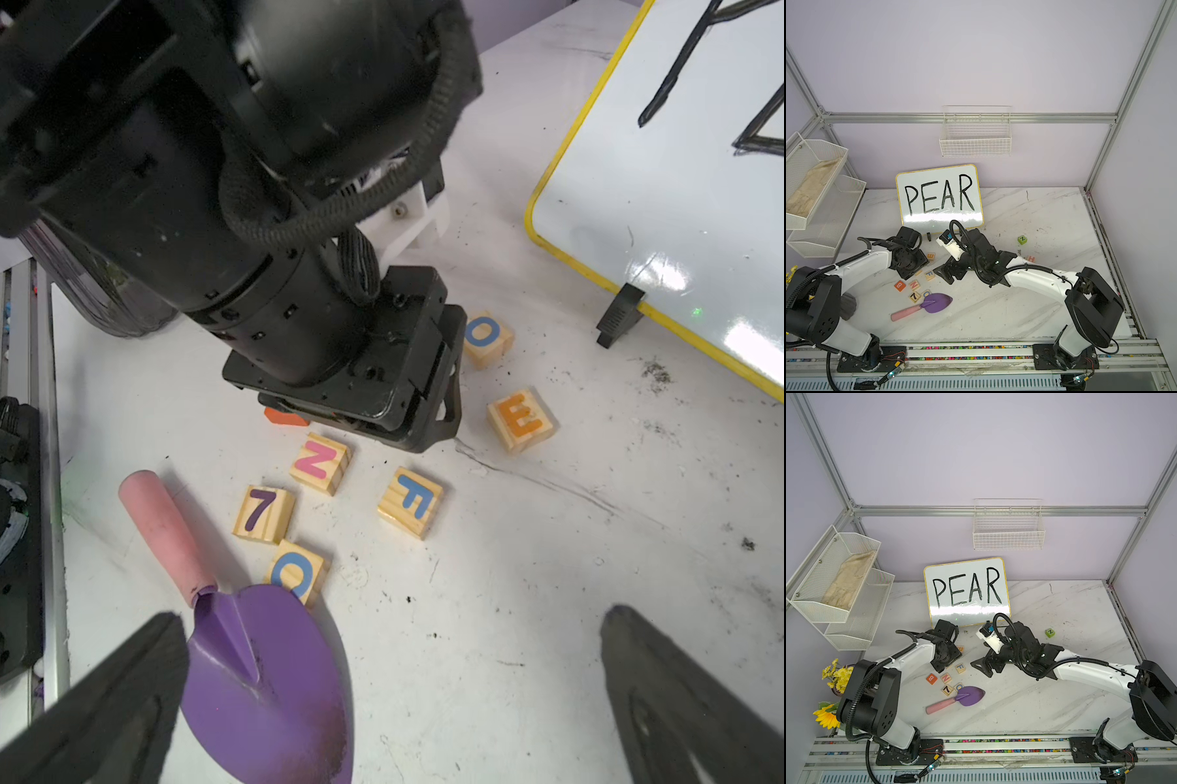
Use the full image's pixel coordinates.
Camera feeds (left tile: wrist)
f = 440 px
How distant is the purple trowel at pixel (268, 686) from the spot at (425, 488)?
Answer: Around 123mm, point to point.
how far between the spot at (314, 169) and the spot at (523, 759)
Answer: About 244mm apart.
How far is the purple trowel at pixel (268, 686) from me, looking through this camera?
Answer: 219mm.
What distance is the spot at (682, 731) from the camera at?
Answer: Estimated at 72mm.
